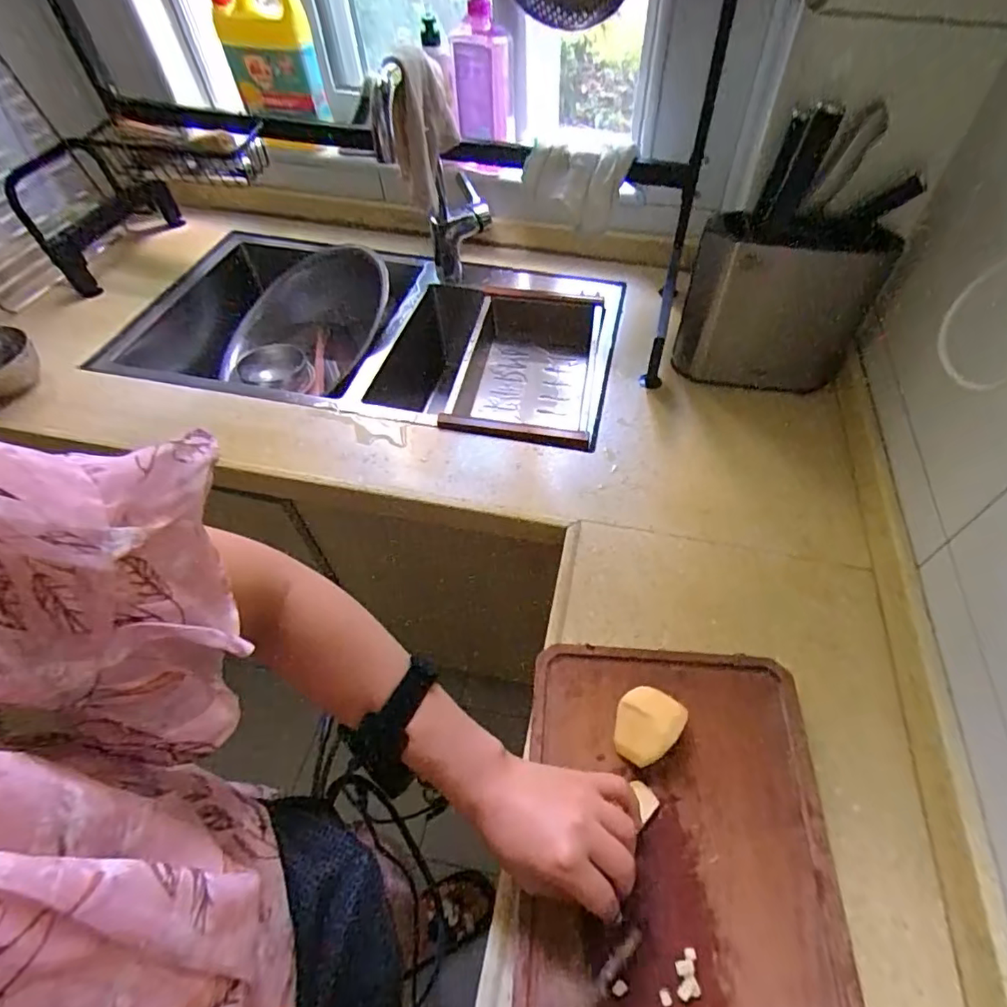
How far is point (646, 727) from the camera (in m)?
0.45
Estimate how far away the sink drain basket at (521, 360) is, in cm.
84.3
